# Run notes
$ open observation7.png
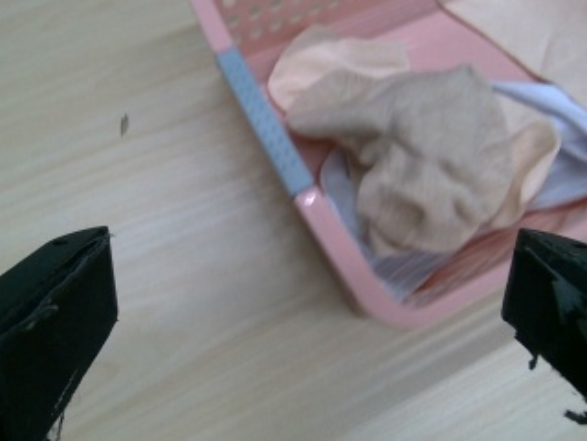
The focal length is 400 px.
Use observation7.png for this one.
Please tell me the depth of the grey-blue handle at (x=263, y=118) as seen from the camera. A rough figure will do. 7in
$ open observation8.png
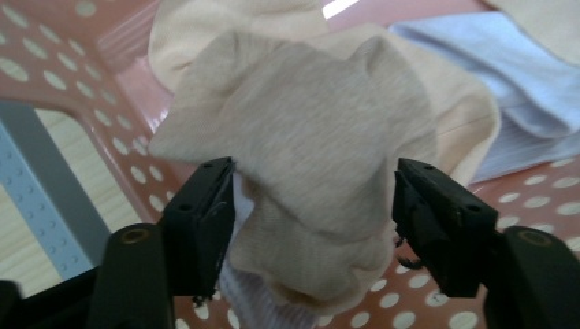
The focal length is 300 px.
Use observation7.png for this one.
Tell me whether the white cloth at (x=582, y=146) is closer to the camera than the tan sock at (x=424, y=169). no
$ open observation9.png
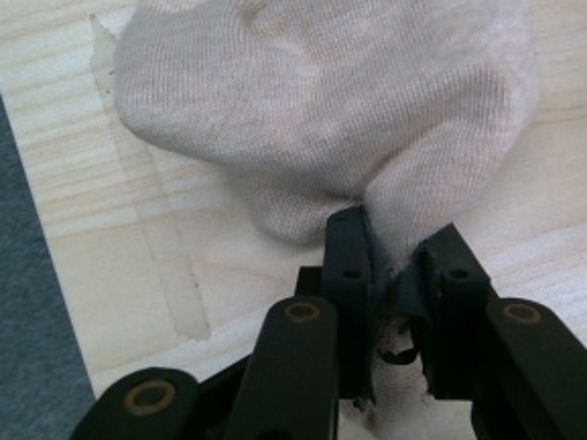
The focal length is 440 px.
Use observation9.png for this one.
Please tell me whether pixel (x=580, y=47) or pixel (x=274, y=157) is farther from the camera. pixel (x=580, y=47)
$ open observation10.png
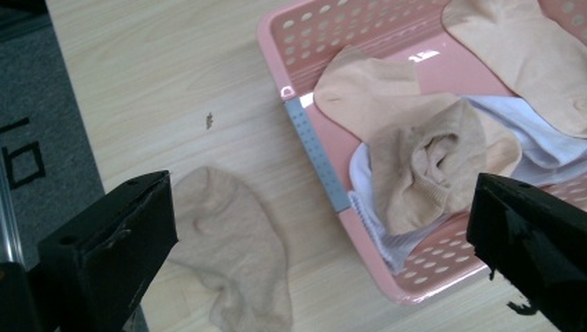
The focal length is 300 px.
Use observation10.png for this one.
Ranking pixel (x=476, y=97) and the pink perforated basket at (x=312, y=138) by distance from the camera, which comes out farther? pixel (x=476, y=97)
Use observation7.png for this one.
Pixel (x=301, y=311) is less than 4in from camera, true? no
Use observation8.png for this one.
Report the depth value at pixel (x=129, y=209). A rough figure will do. 7in
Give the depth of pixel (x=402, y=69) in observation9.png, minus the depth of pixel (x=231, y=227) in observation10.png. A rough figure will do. -7in
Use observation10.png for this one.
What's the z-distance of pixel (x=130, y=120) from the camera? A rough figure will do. 11in
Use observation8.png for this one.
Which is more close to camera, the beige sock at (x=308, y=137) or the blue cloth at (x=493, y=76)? the beige sock
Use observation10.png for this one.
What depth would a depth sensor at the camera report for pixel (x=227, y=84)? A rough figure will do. 11in
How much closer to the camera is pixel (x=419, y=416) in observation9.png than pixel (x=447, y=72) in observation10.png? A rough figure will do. 8in
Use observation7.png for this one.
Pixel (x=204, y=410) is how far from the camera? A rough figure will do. 8in
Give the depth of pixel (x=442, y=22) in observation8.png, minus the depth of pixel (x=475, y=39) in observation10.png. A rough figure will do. -5in
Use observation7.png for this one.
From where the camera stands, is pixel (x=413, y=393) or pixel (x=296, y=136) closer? pixel (x=413, y=393)
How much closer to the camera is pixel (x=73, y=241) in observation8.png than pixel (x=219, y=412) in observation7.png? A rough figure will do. 5in
